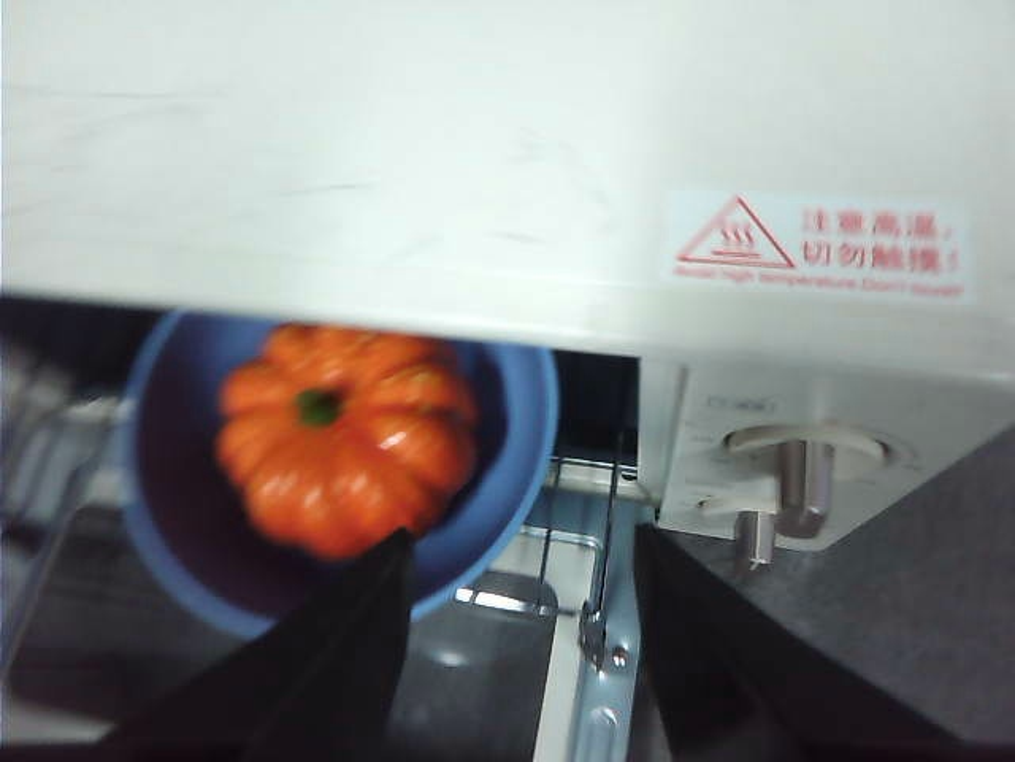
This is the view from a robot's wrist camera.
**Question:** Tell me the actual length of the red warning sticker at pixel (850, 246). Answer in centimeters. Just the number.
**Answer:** 5.4

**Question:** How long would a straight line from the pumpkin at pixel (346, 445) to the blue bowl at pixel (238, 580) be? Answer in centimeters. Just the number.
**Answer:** 5.2

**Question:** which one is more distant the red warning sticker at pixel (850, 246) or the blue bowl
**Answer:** blue bowl

